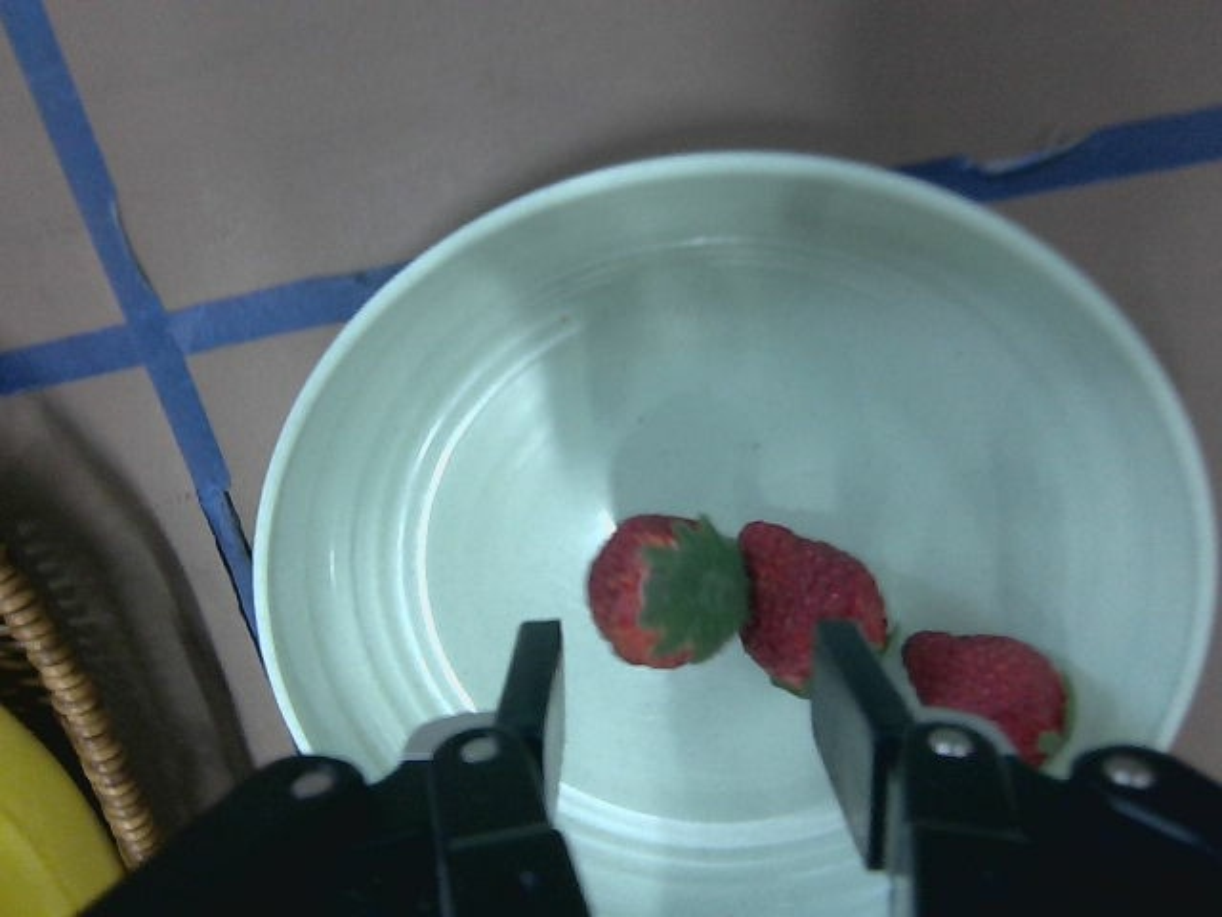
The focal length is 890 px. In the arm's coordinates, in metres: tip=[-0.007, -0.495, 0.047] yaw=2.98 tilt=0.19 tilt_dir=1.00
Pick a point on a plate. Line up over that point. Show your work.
Plate: pixel (816, 344)
Going straight down, the gripper lands at: (693, 611)
Gap right in the picture ≈ 0.024 m
Gap up in the picture ≈ 0.048 m
Picture right, in the arm's axes = (cos(yaw), sin(yaw)) = (cos(2.98), sin(2.98)) = (-0.987, 0.161)
Picture up, in the arm's axes = (-sin(yaw), cos(yaw)) = (-0.161, -0.987)
Move = gap right × picture right + gap up × picture up = 0.024 × (-0.987, 0.161) + 0.048 × (-0.161, -0.987) = (-0.031, -0.044) m
Target = tip + move = (-0.007, -0.495) + (-0.031, -0.044) = (-0.038, -0.539) m
Length of the move = √((-0.031)² + (-0.044)²) = 0.054 m
Lined up before the move (within 0.02 m)? 0.054 ≥ 0.02, so no
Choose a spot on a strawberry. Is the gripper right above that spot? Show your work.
Strawberry: pixel (669, 581)
Going straight down, the gripper lands at: (693, 611)
Gap right in the picture ≈ -0.005 m
Gap up in the picture ≈ 0.005 m
Picture right, in the arm's axes = (cos(yaw), sin(yaw)) = (cos(2.98), sin(2.98)) = (-0.987, 0.161)
Picture up, in the arm's axes = (-sin(yaw), cos(yaw)) = (-0.161, -0.987)
Move = gap right × picture right + gap up × picture up = -0.005 × (-0.987, 0.161) + 0.005 × (-0.161, -0.987) = (0.004, -0.006) m
Target = tip + move = (-0.007, -0.495) + (0.004, -0.006) = (-0.003, -0.501) m
Length of the move = √(0.004² + (-0.006)²) = 0.007 m
Lined up (within 0.02 m)? 0.007 < 0.02, so yes
